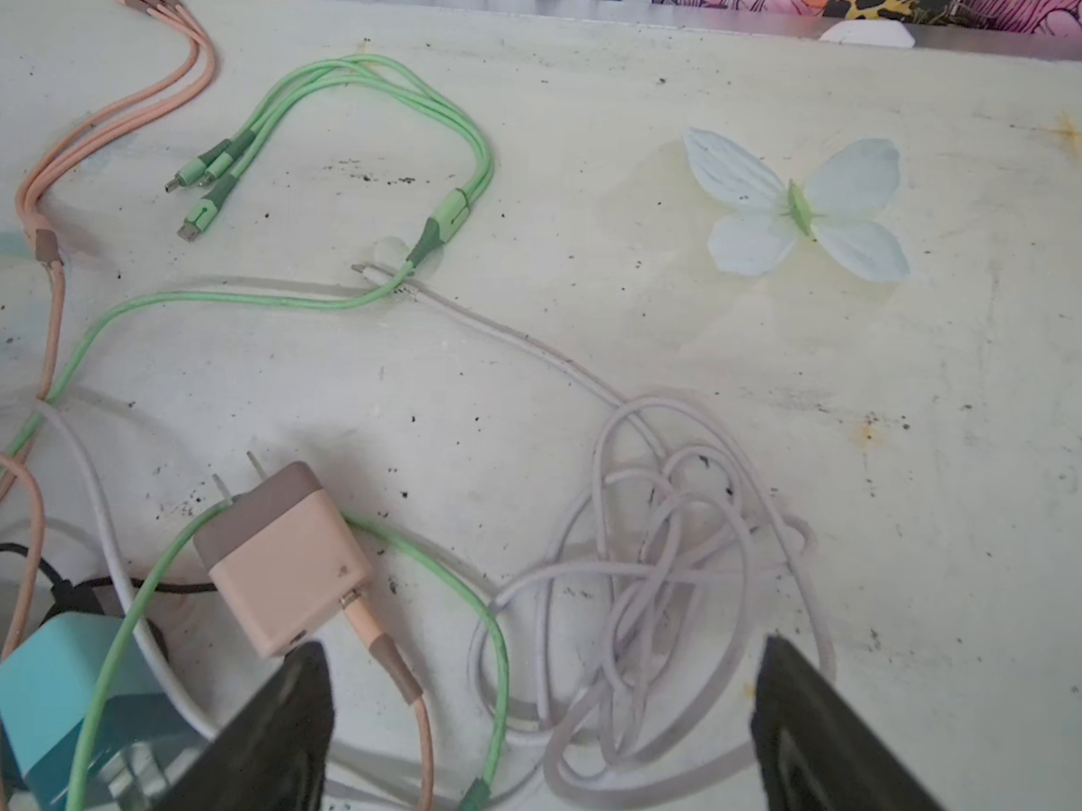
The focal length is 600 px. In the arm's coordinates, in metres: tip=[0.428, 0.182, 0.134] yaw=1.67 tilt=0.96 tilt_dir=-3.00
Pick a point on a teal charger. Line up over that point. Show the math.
Teal charger: pixel (40, 683)
Going straight down, the gripper lands at: (558, 674)
Error right in the picture ≈ -0.149 m
Error up in the picture ≈ 0.000 m
Picture right, in the arm's axes = (cos(yaw), sin(yaw)) = (cos(1.67), sin(1.67)) = (-0.099, 0.995)
Picture up, in the arm's axes = (-sin(yaw), cos(yaw)) = (-0.995, -0.099)
Move = error right × picture right + error up × picture up = -0.149 × (-0.099, 0.995) + 0.000 × (-0.995, -0.099) = (0.015, -0.148) m
New position = tip + move = (0.428, 0.182) + (0.015, -0.148) = (0.443, 0.034) m
Length of the move = √(0.015² + (-0.148)²) = 0.149 m
Lined up before moving (within 0.02 m)? 0.149 ≥ 0.02, so no
